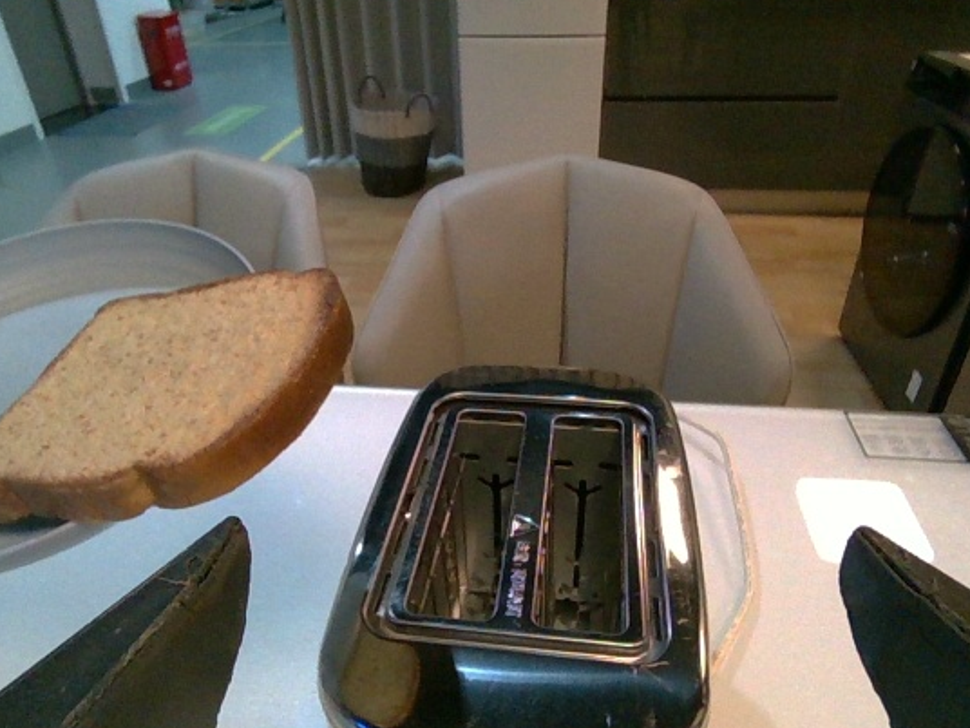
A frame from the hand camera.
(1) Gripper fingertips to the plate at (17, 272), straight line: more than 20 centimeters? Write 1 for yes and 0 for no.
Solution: 1
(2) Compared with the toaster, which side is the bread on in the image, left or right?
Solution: left
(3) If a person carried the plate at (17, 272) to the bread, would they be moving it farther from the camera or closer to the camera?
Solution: closer
